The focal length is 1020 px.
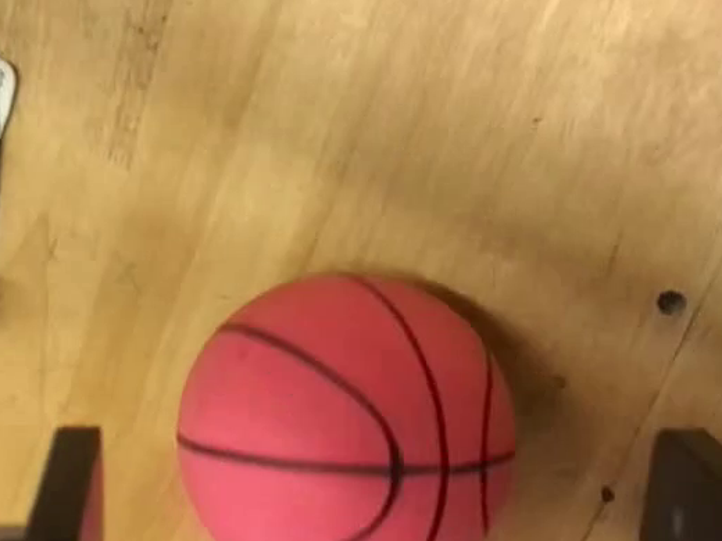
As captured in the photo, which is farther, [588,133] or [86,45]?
[86,45]

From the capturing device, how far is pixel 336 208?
41.9 cm

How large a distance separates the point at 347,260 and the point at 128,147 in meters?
0.108

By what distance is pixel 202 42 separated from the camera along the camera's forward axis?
0.423m

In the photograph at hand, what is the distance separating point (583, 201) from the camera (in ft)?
1.308

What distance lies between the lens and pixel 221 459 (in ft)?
1.045

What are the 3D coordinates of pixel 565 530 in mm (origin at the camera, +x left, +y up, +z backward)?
(-79, -103, -414)

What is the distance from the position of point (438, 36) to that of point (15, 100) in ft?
0.617

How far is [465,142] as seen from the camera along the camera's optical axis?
40.5 centimetres

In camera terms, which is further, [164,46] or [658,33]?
[164,46]

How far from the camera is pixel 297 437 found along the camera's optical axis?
314 mm

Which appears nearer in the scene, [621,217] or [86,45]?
[621,217]

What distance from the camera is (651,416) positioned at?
1.320ft

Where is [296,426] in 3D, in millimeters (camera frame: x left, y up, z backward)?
(20, -48, -315)

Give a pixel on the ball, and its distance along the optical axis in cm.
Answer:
(347,437), 31.6 cm

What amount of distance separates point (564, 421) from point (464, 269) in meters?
0.070

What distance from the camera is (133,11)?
1.406 feet

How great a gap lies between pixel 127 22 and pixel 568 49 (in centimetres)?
17.9
